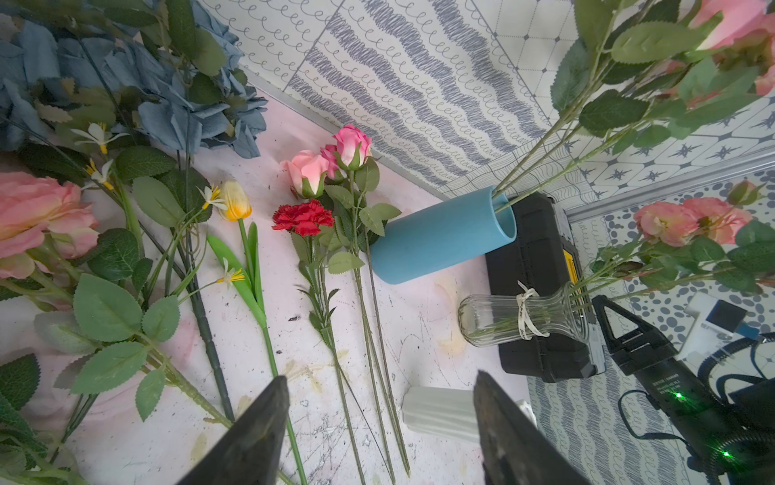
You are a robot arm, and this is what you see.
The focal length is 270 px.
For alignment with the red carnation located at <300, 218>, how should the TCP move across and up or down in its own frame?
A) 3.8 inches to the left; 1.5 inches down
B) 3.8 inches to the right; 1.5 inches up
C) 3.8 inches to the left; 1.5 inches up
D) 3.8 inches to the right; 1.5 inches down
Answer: A) 3.8 inches to the left; 1.5 inches down
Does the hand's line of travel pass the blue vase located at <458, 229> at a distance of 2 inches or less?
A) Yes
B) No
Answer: B) No
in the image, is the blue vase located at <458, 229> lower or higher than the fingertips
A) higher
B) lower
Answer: A) higher
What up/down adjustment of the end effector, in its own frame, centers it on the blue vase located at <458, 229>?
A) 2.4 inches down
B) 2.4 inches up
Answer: A) 2.4 inches down
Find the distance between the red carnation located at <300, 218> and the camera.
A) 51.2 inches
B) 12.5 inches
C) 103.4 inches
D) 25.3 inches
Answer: B) 12.5 inches
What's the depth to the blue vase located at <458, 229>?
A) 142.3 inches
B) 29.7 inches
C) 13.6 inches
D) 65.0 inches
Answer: C) 13.6 inches
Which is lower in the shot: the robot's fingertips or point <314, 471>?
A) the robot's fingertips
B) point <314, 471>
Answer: B) point <314, 471>
